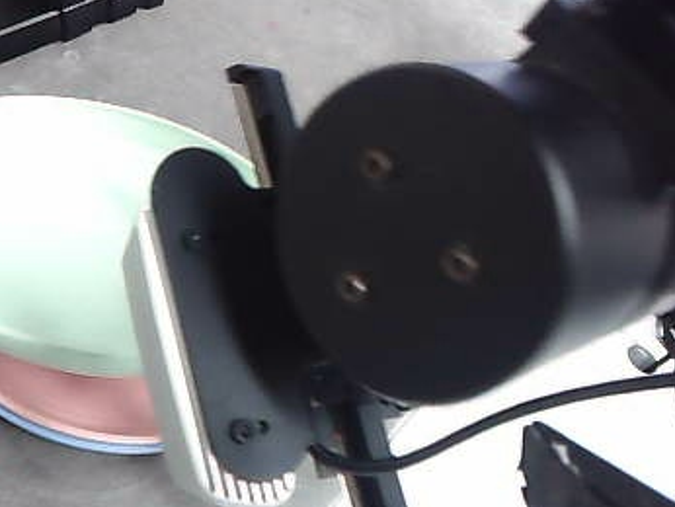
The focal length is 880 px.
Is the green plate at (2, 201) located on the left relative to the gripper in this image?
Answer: Yes
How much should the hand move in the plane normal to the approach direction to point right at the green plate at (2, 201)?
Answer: 10.4 centimetres to the left and 5.2 centimetres down.
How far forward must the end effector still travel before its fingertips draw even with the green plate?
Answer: 27.3 centimetres.
